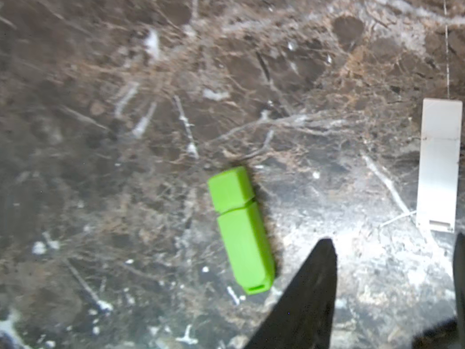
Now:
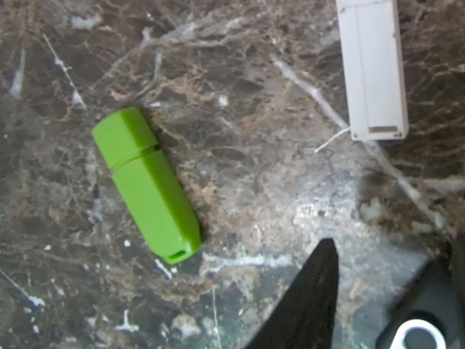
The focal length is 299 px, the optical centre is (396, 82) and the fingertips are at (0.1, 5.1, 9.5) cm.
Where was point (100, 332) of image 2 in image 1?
[159, 341]
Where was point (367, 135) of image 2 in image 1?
[427, 225]
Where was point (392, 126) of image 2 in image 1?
[447, 222]
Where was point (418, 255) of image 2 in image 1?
[446, 315]
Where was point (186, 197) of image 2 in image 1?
[268, 242]
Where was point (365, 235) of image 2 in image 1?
[408, 294]
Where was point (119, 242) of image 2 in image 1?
[198, 267]
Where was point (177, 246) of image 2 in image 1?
[258, 281]
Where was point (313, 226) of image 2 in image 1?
[368, 280]
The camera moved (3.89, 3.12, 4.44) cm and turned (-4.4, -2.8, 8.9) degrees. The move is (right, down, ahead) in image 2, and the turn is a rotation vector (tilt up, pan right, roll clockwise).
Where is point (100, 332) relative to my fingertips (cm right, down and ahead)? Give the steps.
Same point in image 1: (159, 341)
Lens distortion: small
Corrected for the turn = (159, 341) rotated by (4.4, 2.8, -8.9) degrees = (232, 325)
Disparity in x = 232 − 100 = 132 px
Pixels from centre = 232 − 396 = -164 px
Depth = (focal length × move right − pixels from centre × move ahead) ÷ disparity = (299 × 3.89 − (-164) × 4.44) ÷ 132 = (1163.11 − (-728.16)) ÷ 132 = 1891.27 ÷ 132 = 14.3 cm
Right of the camera ≈ -14.3 cm
Down from the camera ≈ 11.2 cm
From the fingertips = (right, down, depth) − fingertips = (-14.3, 11.2, 14.3) − (0.1, 5.1, 9.5) = (-14.4, 6.1, 4.8) cm
Between the fingers? no
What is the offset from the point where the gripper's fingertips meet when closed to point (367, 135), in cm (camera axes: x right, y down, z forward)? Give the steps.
Same point in image 1: (427, 225)
Lens distortion: small
Corrected for the turn = (427, 225) rotated by (4.4, 2.8, -8.9) degrees = (460, 191)
Disparity in x = 460 − 367 = 93 px
Pixels from centre = 460 − 396 = 64 px
Depth = (focal length × move right − pixels from centre × move ahead) ÷ disparity = (299 × 3.89 − 64 × 4.44) ÷ 93 = (1163.11 − 284.16) ÷ 93 = 878.95 ÷ 93 = 9.5 cm
Right of the camera = (x − centre x) × depth ÷ focal length = (367 − 396) × 9.5 ÷ 299 = -0.9 cm
Down from the camera = (y − centre y) × depth ÷ focal length = (135 − 82) × 9.5 ÷ 299 = 1.7 cm
From the fingertips = (right, down, depth) − fingertips = (-0.9, 1.7, 9.5) − (0.1, 5.1, 9.5) = (-1.0, -3.4, 0.0) cm
Between the fingers? no
